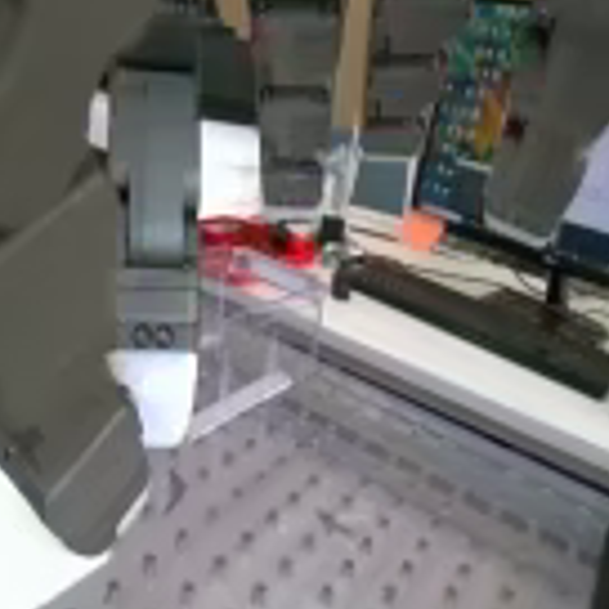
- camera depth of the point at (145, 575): 28.3 cm
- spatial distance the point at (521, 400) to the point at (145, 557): 60.2 cm
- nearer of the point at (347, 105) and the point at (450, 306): The point at (450, 306)
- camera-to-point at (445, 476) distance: 42.6 cm
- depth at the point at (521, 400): 78.4 cm
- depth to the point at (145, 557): 29.4 cm
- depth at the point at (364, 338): 86.1 cm
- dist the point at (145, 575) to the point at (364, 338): 60.2 cm
